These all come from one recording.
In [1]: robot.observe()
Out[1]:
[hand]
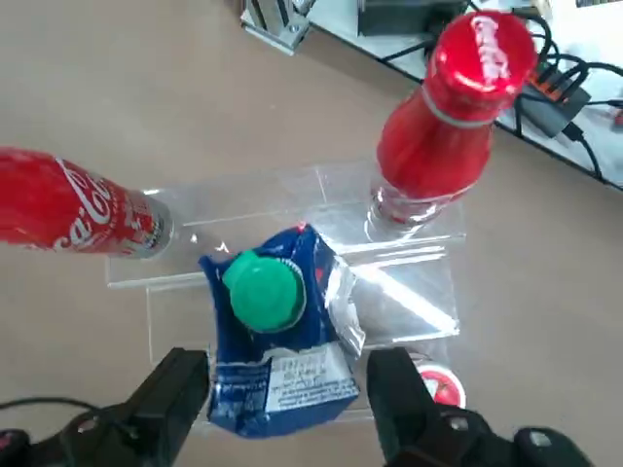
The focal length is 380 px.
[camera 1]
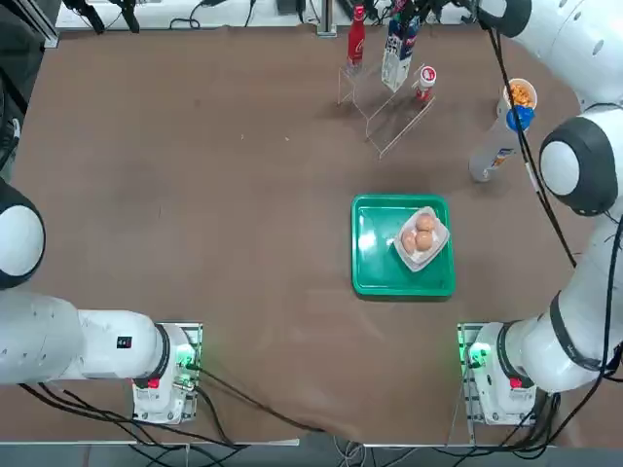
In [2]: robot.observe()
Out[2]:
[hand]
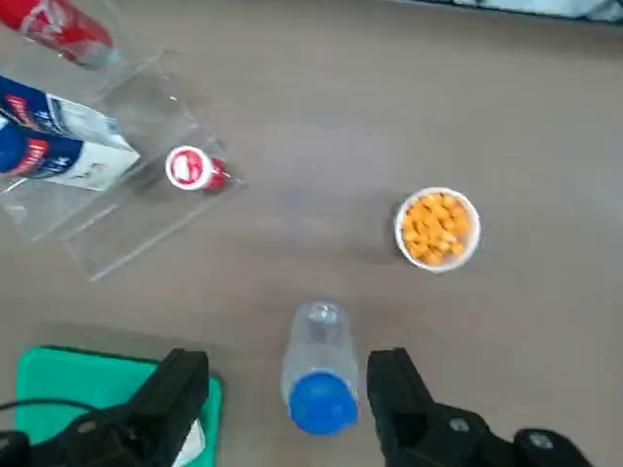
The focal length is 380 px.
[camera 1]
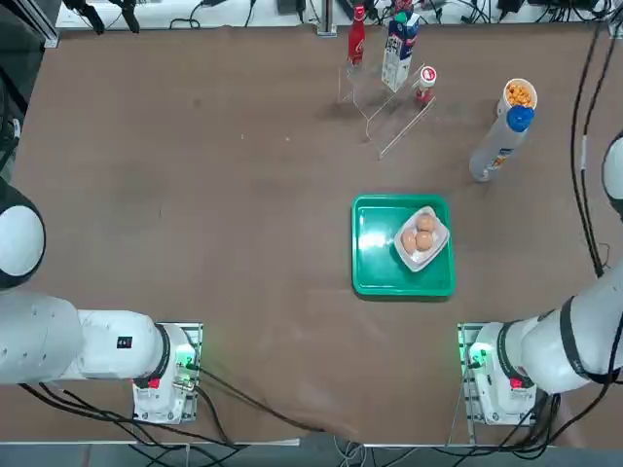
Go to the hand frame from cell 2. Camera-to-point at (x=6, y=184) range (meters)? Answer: 0.581 meters
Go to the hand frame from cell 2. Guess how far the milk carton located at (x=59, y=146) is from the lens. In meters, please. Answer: 0.364 meters
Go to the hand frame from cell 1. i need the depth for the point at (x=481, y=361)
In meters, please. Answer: 0.407 meters
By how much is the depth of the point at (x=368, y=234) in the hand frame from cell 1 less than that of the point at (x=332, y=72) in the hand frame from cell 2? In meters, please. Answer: 0.280 meters
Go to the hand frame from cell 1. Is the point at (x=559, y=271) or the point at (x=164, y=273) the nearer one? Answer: the point at (x=164, y=273)
